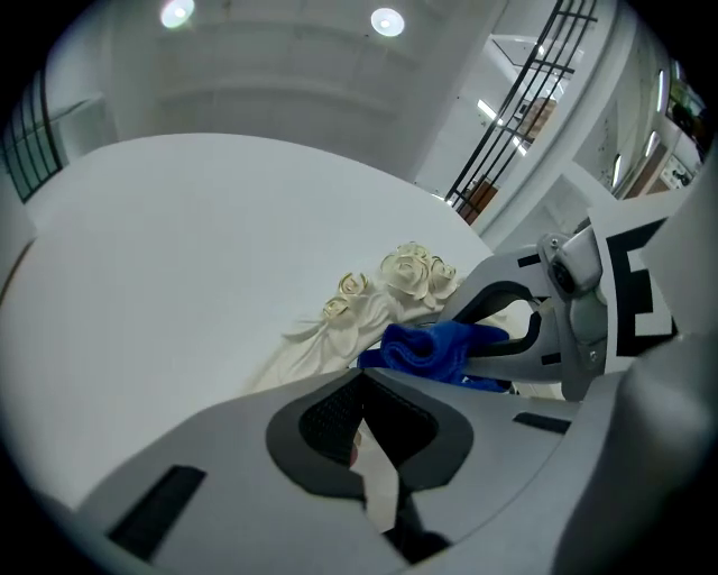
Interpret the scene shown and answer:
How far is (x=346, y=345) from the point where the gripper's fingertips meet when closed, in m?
0.025

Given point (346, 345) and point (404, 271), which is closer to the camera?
point (346, 345)

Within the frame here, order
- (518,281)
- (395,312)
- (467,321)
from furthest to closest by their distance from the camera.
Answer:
(395,312) > (467,321) > (518,281)

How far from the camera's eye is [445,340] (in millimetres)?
103

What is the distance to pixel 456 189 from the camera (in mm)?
2493

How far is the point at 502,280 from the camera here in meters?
0.100

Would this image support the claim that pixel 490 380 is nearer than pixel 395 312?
Yes

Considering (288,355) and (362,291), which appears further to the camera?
(362,291)

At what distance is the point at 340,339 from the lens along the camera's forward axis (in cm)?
12.4

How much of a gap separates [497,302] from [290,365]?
16.5 centimetres

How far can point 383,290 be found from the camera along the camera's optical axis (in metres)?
0.155

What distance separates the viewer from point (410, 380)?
0.294 ft

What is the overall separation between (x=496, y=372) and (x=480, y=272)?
76mm

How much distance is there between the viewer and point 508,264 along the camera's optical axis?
0.317 ft

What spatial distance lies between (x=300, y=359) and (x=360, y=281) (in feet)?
0.250

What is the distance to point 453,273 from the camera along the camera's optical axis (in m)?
0.188

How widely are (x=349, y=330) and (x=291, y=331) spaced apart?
0.044 meters

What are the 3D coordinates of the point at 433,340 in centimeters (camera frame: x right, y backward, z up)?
(4.7, -10.2, -3.6)

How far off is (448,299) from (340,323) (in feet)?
0.434

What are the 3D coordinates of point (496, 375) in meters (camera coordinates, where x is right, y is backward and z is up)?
(0.097, -0.094, -0.065)

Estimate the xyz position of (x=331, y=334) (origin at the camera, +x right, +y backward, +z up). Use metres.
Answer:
(-0.022, -0.123, -0.036)

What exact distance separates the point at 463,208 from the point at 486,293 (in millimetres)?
3205

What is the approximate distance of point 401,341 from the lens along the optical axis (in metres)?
0.119

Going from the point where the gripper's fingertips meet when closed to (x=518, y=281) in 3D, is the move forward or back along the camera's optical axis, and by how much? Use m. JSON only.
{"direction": "back", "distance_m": 0.022}

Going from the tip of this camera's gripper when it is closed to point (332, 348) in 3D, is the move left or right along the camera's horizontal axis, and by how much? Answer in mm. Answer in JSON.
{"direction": "left", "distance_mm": 29}

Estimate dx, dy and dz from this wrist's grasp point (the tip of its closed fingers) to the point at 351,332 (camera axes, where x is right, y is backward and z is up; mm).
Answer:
(-15, -19, 16)

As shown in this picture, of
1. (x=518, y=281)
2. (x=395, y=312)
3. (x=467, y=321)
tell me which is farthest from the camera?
(x=395, y=312)
